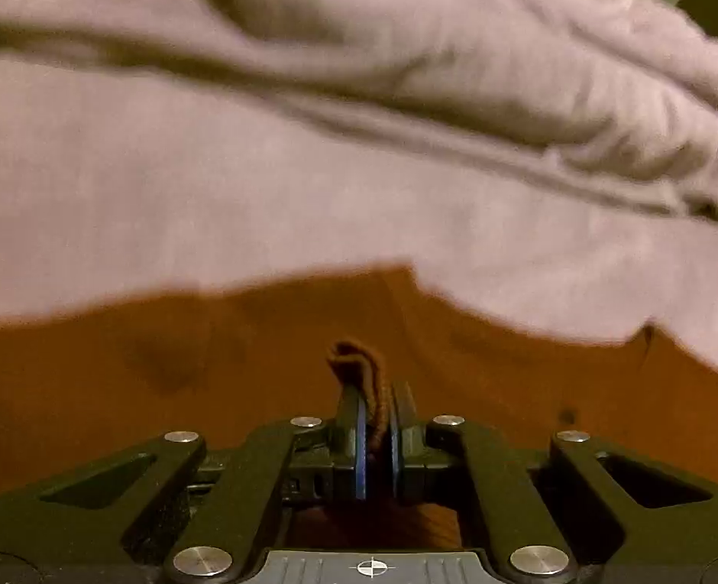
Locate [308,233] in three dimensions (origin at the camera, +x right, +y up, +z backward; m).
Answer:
(-0.030, 0.034, -0.336)

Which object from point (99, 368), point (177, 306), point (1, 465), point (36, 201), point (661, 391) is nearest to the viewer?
point (1, 465)

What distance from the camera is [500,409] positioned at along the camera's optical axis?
0.272 meters

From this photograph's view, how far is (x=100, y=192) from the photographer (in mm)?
305

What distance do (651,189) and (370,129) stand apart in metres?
0.297

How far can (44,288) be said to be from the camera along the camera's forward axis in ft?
0.811

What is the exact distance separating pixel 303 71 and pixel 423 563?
1.383ft

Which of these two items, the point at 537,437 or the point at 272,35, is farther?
the point at 272,35

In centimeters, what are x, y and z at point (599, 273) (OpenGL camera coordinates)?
(17.8, 1.3, -40.3)

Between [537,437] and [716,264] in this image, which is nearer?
[537,437]

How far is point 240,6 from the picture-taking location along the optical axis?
421mm

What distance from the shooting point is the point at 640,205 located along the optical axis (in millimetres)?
510

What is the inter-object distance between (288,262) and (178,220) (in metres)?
0.067

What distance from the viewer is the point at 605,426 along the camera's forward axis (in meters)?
0.280

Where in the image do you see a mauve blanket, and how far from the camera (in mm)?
[343, 30], 422 mm

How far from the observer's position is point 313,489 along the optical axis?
9.9cm

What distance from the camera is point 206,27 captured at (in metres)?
0.419

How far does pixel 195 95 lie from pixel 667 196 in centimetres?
46.3
